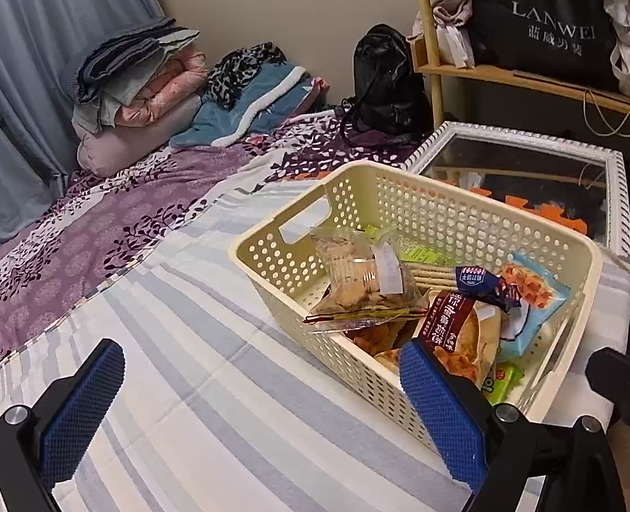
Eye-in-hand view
Estimate the camera's range to the blue-and-white striped bed sheet located at (239, 444). Answer in inches.
=> 10.5 inches.
closer to camera: the surface at (170, 339) or the surface at (0, 251)?
=> The surface at (170, 339).
The purple leaf-patterned bedspread located at (61, 254) and the blue-and-white striped bed sheet located at (239, 444): distance (inches)?
=> 34.8 inches.
Which is nearer to the camera, would you say: the surface at (393, 480) or the purple leaf-patterned bedspread located at (61, 254)?
=> The surface at (393, 480).
Give me the depth of the surface at (62, 88). Answer in inches.
=> 43.4 inches.
